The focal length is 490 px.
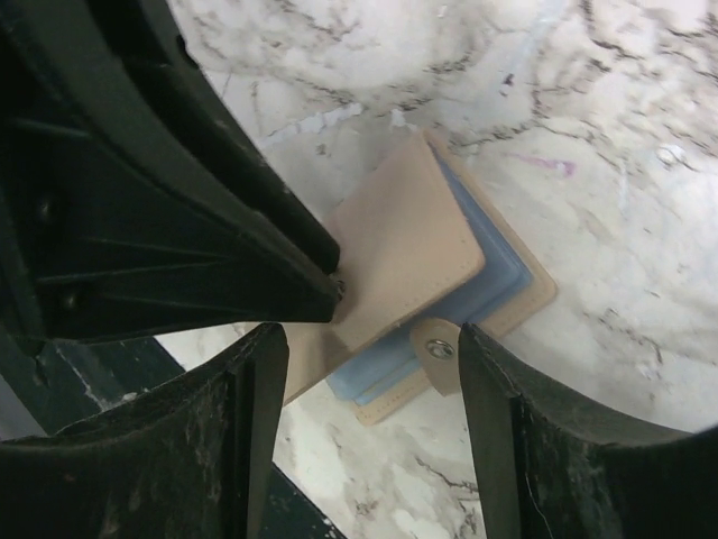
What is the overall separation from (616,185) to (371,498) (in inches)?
6.67

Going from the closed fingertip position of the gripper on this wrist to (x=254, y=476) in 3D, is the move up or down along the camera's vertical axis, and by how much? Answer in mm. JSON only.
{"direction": "down", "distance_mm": 28}

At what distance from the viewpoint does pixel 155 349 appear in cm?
28.7

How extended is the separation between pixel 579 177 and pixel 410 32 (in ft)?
0.29

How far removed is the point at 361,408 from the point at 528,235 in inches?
4.07

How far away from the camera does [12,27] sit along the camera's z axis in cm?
8.0

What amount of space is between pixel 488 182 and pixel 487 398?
0.10 metres

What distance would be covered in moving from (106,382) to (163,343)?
60 mm

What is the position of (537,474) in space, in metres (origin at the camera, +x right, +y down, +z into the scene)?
(0.025, 0.029, 0.067)

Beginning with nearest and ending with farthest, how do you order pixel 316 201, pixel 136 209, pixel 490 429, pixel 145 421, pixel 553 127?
pixel 145 421 < pixel 490 429 < pixel 136 209 < pixel 553 127 < pixel 316 201

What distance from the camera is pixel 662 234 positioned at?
0.514 feet

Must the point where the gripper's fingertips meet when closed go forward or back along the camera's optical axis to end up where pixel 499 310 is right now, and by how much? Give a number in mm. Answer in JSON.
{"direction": "forward", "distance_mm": 32}

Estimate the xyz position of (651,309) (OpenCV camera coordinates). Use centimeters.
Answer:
(10.1, 1.4, 16.0)

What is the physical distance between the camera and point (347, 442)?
228 mm

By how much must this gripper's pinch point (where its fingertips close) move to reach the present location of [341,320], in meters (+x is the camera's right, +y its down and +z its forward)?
(-0.009, -0.003, 0.012)

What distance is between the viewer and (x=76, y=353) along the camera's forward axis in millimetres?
320

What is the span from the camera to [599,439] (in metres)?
0.06

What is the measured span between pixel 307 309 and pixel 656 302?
118mm

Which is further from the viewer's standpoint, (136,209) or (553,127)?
(553,127)

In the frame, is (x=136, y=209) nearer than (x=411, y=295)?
Yes

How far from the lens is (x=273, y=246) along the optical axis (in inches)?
5.27

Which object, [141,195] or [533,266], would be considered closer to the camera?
[141,195]

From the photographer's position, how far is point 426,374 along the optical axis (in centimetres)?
19.3

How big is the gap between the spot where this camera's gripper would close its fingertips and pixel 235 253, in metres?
0.05

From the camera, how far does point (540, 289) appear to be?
0.577ft

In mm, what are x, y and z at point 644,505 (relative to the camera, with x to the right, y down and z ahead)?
(28, 23, 45)

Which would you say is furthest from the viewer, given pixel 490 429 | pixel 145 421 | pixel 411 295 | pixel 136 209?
pixel 411 295
